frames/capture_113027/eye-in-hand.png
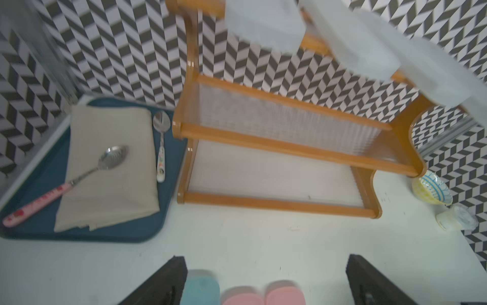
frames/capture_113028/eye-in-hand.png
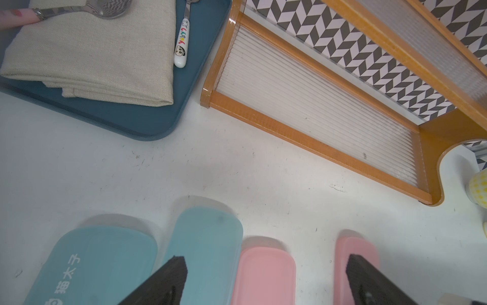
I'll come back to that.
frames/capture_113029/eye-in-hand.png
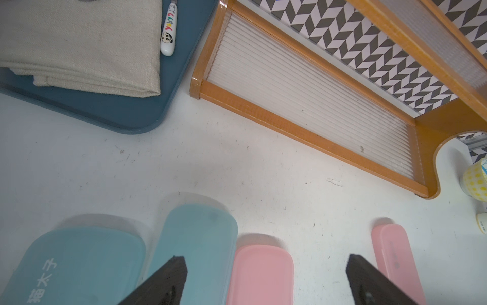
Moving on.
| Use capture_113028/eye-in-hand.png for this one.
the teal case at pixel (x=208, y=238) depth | 20.1 centimetres. |
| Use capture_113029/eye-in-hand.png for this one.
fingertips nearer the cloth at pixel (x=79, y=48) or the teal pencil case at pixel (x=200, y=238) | The teal pencil case. |
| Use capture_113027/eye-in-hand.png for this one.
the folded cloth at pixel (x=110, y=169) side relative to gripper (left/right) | Left. |
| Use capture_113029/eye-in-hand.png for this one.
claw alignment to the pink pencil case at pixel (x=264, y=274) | 0.6 centimetres right; 11.7 centimetres down. |
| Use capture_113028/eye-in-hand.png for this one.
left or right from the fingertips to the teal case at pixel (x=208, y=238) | Left. |
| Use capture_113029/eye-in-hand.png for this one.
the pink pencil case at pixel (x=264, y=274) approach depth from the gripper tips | 6.5 centimetres. |
